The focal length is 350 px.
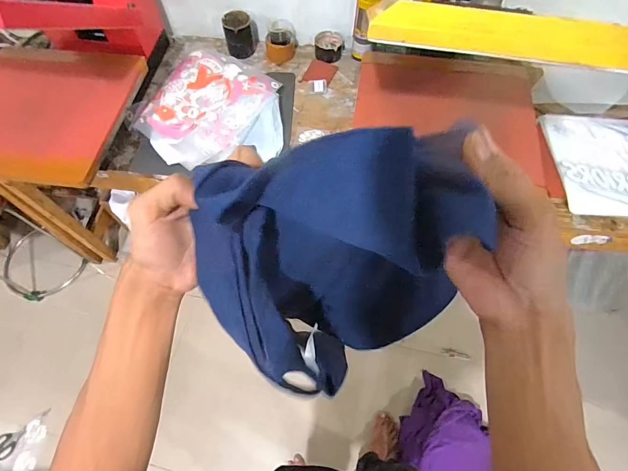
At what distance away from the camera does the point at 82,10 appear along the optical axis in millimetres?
839

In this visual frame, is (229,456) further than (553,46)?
Yes

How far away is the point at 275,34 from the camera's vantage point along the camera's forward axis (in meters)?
1.09

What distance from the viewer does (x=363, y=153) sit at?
0.585ft

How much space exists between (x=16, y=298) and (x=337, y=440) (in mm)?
1537

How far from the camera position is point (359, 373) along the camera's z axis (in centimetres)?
131.8

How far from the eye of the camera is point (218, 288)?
0.29 m

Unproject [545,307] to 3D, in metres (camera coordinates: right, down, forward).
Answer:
(0.141, 0.044, 0.216)

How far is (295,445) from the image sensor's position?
1447 millimetres

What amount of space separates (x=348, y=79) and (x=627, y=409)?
1536mm

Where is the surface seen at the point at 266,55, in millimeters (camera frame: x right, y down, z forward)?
(-152, -571, 1116)

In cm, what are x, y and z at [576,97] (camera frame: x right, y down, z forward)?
(67.1, -35.3, 90.9)

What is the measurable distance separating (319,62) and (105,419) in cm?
108.1

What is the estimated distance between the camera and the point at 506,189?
0.20 metres

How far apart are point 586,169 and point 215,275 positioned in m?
0.97

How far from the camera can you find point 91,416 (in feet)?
0.90

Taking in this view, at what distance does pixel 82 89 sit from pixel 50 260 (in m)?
1.10

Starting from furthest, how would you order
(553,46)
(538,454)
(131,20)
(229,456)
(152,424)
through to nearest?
(229,456) → (131,20) → (553,46) → (152,424) → (538,454)

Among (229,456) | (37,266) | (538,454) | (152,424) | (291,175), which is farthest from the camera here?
(37,266)

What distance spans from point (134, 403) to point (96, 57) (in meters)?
0.96

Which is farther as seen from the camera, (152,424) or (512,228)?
(152,424)

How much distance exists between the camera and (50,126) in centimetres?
92.8

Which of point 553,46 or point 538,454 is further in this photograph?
point 553,46
